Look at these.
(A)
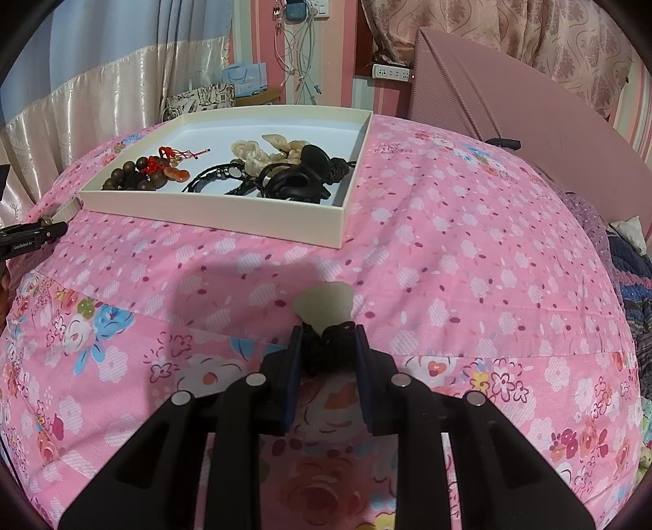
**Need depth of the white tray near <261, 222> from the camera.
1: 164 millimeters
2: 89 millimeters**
1

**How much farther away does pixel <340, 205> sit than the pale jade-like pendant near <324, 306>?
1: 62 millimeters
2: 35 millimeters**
1

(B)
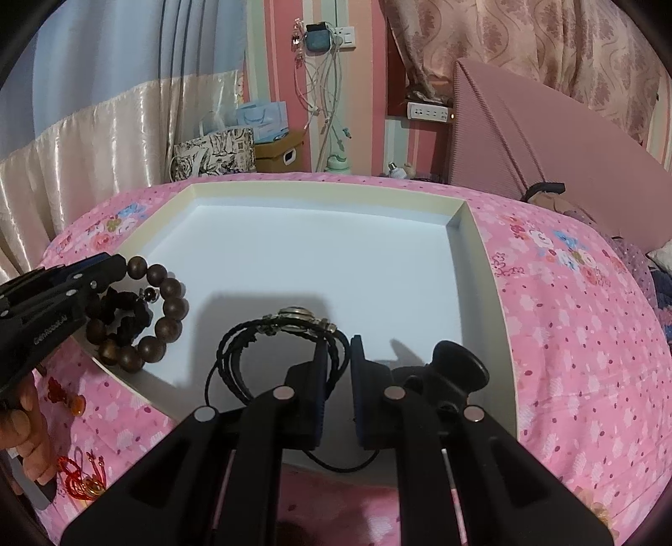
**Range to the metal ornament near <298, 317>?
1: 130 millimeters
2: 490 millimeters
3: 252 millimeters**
1

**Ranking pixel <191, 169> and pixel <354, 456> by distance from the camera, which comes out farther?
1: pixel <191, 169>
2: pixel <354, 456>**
1

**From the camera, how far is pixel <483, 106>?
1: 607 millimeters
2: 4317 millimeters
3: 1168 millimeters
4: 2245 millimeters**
1

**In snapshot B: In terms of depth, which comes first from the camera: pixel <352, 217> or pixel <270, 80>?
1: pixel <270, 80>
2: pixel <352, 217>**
2

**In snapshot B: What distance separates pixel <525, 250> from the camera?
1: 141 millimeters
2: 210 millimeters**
2

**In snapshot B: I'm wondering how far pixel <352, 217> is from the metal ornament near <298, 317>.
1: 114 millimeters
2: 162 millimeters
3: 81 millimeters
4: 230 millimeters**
2

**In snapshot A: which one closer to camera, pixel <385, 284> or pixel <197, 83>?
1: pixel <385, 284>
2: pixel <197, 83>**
1

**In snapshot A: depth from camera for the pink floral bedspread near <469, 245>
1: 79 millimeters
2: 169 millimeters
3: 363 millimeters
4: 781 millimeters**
2

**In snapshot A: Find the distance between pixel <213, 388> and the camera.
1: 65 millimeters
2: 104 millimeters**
2

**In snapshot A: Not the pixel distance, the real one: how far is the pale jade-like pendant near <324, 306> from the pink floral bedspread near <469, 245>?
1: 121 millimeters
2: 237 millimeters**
1

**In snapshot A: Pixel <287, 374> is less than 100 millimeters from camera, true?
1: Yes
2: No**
1

